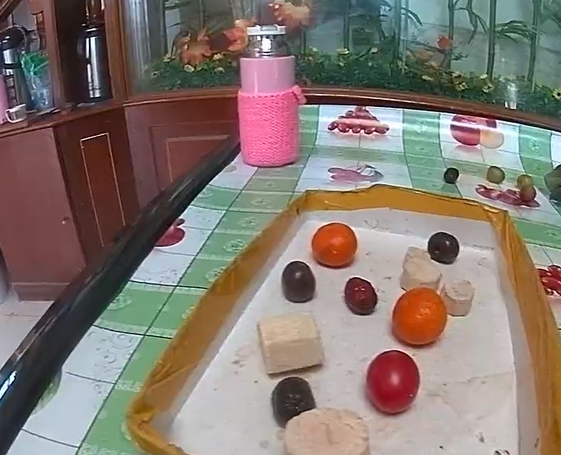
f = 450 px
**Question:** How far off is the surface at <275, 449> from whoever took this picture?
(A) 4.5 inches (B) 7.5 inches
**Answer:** B

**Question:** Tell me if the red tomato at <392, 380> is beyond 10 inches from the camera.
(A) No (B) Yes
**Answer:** A

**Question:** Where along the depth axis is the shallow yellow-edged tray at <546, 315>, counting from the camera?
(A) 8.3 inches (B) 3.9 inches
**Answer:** A

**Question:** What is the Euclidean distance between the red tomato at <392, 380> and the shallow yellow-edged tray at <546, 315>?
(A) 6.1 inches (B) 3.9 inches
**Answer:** B

